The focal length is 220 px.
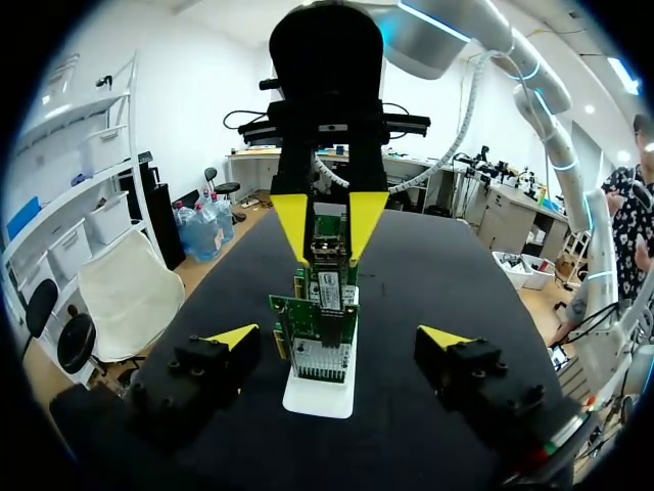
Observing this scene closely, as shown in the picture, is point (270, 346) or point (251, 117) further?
point (251, 117)

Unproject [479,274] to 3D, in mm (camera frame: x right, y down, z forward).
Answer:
(339, 58, 427)

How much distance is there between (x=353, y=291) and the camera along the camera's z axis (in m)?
0.232

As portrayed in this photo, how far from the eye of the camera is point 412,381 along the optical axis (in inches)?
9.00

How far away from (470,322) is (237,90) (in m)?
3.366

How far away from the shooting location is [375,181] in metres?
0.118

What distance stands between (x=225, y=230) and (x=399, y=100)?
105.30 inches

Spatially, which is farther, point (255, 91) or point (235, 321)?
point (255, 91)

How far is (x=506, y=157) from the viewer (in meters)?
2.196

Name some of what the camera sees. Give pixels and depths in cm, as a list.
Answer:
- labelled silver module (329, 289): 12.4 cm

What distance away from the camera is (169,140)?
4.706 ft

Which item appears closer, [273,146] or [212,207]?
[212,207]

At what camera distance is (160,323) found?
653 millimetres

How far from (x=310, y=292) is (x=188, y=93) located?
2587 mm

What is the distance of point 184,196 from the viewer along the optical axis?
6.094 feet

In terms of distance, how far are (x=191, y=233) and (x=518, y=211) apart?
2885 mm

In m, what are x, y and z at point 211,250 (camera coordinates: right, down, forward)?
(-1.093, -0.001, 1.643)

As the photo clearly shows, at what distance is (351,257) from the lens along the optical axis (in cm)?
11.7
